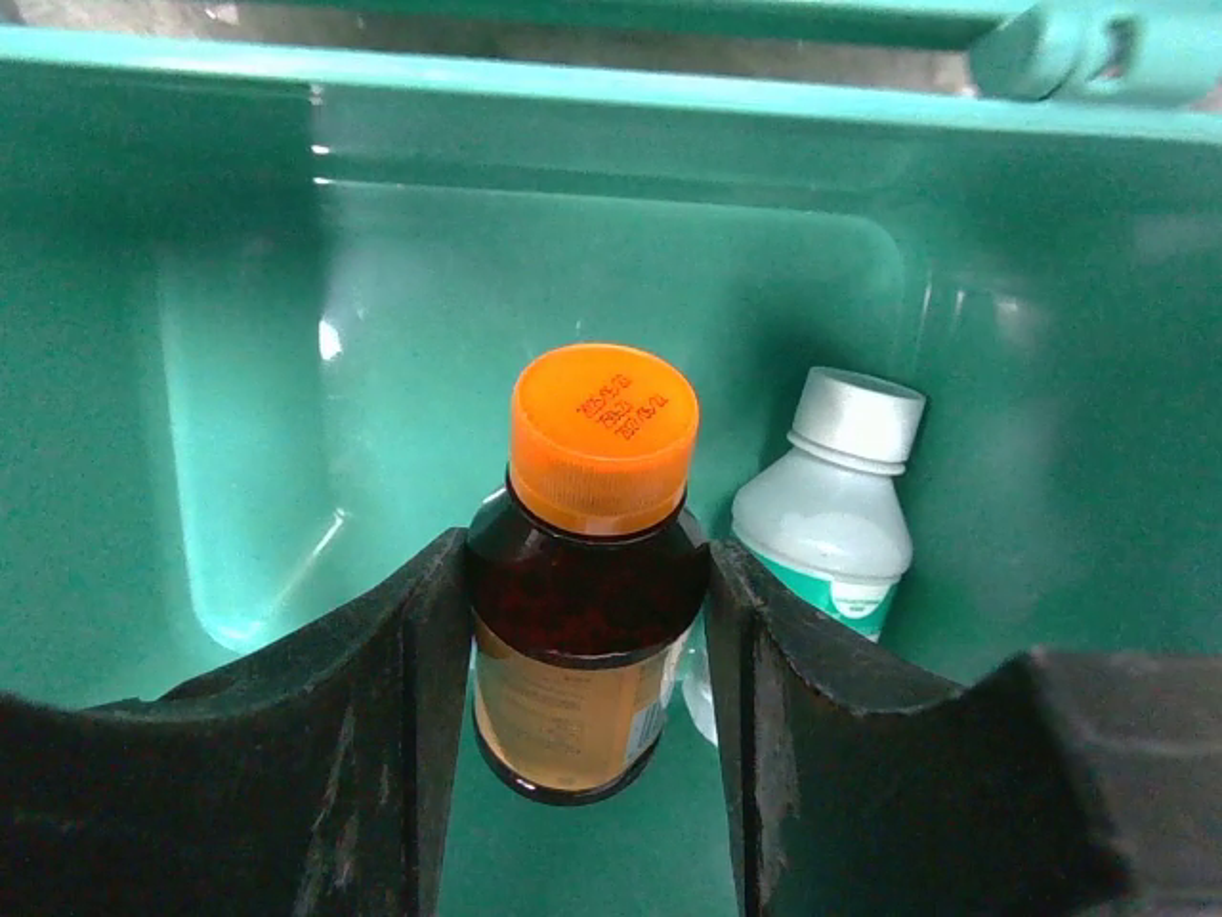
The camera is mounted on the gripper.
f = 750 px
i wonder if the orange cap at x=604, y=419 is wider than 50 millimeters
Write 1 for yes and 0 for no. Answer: 0
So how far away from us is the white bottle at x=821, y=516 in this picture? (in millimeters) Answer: 175 millimeters
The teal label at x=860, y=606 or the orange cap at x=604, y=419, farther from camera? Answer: the teal label
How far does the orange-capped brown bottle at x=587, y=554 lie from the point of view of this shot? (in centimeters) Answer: 11.6 centimeters
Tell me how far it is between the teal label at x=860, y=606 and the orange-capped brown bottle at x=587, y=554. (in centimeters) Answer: 8.9 centimeters
